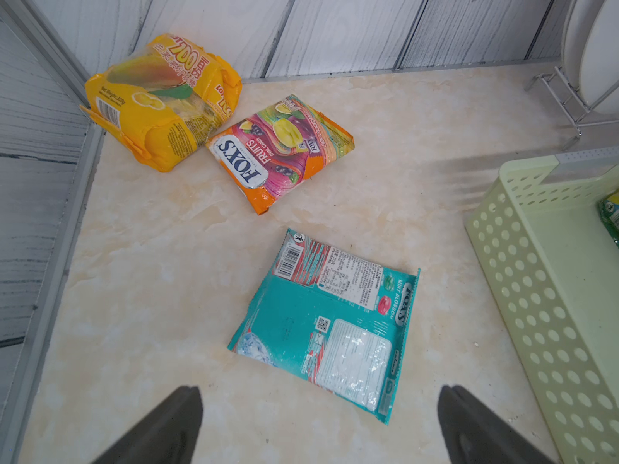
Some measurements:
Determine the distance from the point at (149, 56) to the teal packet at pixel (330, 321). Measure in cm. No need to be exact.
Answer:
39
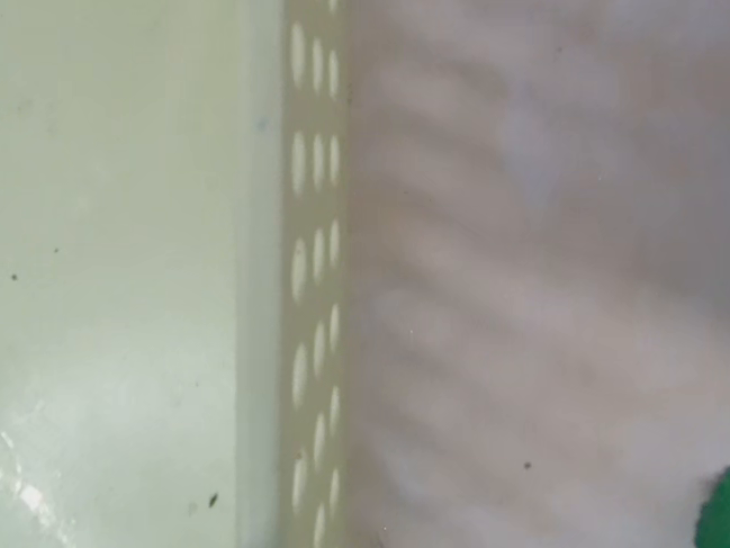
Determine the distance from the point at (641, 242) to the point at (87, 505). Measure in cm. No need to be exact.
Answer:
14
